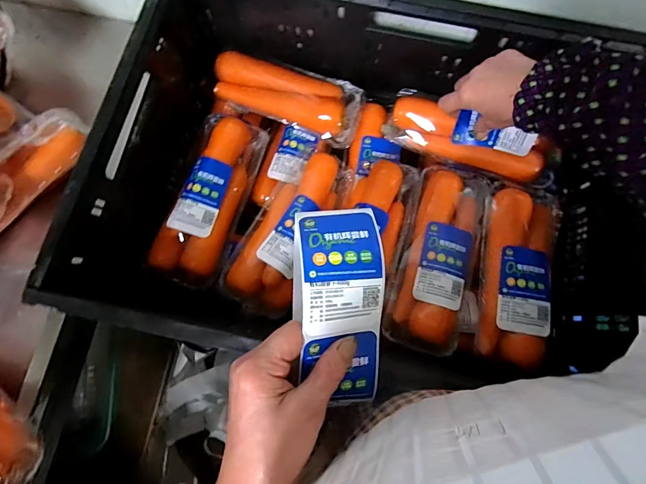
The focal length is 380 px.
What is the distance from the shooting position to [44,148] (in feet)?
1.538

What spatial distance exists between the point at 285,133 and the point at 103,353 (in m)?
0.552

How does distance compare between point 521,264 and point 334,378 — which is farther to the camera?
point 521,264

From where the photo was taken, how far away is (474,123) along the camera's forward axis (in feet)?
1.493

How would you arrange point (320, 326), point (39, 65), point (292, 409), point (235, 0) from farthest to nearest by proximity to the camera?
1. point (39, 65)
2. point (235, 0)
3. point (320, 326)
4. point (292, 409)

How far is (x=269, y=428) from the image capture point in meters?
0.253

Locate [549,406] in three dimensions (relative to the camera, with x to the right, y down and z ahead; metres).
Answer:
(0.106, 0.076, 0.186)

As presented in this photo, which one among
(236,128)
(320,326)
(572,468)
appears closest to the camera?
(572,468)

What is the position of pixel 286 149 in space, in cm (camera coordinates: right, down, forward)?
(-5.2, -13.4, 53.3)

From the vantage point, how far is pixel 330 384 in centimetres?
27.4

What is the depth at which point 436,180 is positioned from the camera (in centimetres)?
49.6

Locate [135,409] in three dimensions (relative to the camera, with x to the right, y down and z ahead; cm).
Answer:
(-36.5, 32.2, 78.6)

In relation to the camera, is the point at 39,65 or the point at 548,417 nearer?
the point at 548,417

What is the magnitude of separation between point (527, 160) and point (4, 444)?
67.6cm

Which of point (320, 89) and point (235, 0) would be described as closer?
point (235, 0)

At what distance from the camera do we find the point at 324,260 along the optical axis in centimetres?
28.4

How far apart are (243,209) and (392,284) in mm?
222

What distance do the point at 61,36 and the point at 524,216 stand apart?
2.448 feet

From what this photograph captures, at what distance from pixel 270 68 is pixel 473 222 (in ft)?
1.143

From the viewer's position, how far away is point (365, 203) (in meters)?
0.507

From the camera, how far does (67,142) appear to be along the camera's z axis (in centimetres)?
47.9

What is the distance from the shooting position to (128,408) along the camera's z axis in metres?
0.779
